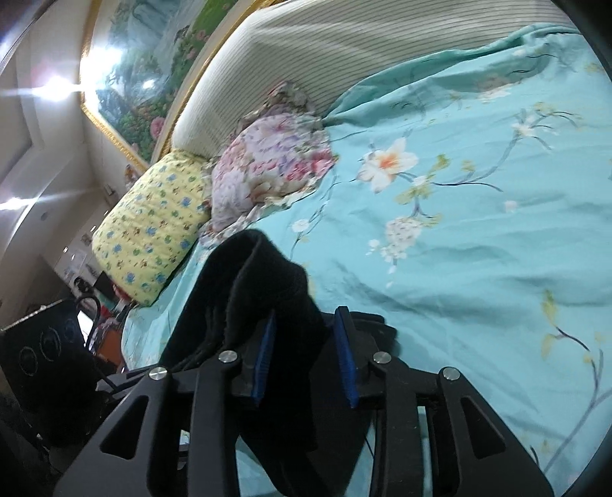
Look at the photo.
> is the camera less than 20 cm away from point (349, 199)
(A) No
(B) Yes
A
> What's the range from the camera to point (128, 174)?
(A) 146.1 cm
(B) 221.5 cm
A
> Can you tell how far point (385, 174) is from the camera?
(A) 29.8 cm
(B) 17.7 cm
A
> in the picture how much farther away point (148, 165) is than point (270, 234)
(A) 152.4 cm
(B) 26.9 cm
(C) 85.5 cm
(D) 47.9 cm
C
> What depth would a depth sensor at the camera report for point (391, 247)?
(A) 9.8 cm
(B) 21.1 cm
B
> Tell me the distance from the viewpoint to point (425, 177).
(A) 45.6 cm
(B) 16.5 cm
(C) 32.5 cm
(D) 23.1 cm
D
